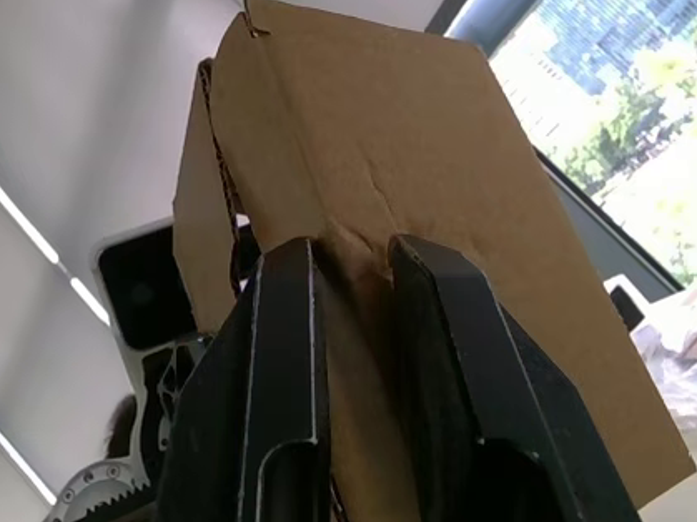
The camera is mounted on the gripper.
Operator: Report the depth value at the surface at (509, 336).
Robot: 7.4 cm
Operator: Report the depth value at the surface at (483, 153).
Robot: 13.9 cm
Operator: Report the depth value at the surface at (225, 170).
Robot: 13.5 cm
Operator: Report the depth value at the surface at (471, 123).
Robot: 14.1 cm
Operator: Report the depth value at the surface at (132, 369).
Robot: 22.8 cm
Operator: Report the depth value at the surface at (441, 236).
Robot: 11.9 cm
